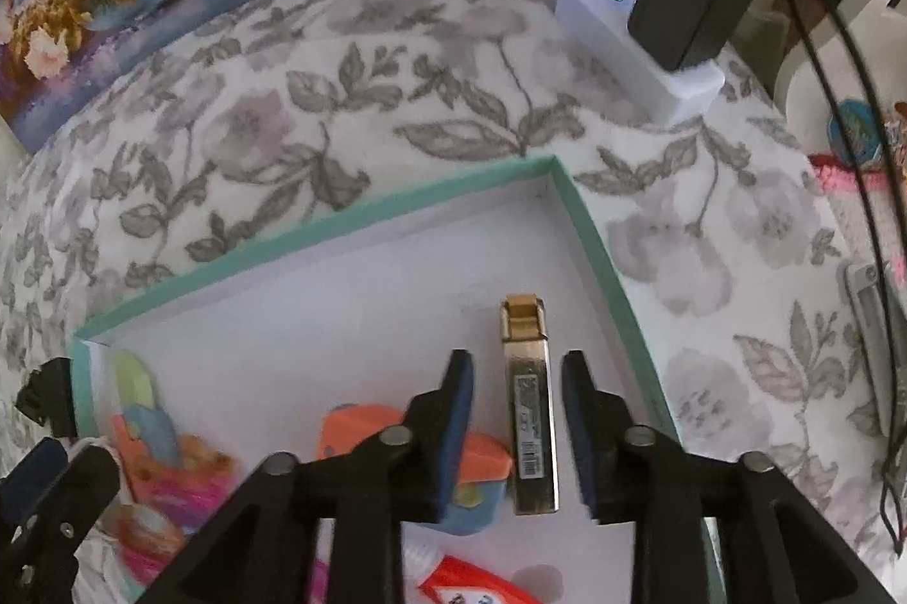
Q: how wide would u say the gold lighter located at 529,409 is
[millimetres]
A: 14 mm
